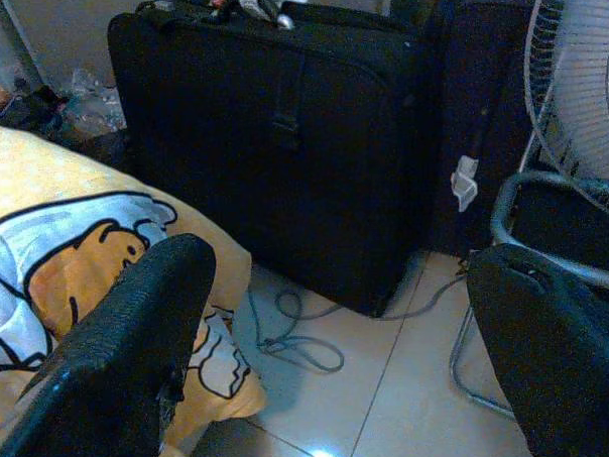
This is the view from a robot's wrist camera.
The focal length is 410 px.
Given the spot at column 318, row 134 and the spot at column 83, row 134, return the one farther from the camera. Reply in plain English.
The more distant is the spot at column 83, row 134.

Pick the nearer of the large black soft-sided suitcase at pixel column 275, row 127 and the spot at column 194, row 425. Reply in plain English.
The spot at column 194, row 425 is closest.

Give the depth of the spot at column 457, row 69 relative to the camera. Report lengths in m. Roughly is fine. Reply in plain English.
It's 0.74 metres away.

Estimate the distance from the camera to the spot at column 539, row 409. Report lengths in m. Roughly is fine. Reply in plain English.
0.08 metres, roughly.

